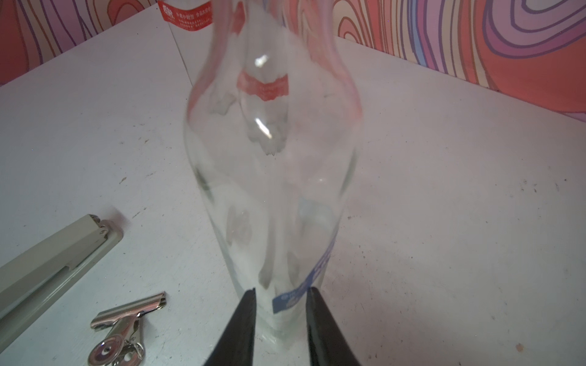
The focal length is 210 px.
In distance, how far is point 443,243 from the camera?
0.245m

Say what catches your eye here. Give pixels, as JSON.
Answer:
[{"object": "clear bottle", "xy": [269, 190]}, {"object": "blue label", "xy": [305, 285]}]

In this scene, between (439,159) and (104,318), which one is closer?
(104,318)

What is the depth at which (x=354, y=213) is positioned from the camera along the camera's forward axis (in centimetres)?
26.2

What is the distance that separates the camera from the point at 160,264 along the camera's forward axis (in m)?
0.228

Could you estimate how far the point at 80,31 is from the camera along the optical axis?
44.9 centimetres

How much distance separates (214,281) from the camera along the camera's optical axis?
22.2cm

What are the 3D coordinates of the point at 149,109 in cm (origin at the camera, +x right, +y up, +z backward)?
(-22.1, 11.2, -34.0)

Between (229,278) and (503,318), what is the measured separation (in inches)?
11.24

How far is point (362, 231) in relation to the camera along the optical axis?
0.251m

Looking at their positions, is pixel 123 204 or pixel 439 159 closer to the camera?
pixel 123 204

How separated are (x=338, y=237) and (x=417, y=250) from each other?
92 mm

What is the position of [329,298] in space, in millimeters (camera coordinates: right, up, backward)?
(49, -114, -216)

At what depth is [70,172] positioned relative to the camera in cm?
28.1

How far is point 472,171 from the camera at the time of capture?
11.59 inches

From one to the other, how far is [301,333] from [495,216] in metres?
0.279

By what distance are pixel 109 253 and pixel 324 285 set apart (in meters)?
0.243

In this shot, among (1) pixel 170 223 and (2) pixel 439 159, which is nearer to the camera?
(1) pixel 170 223
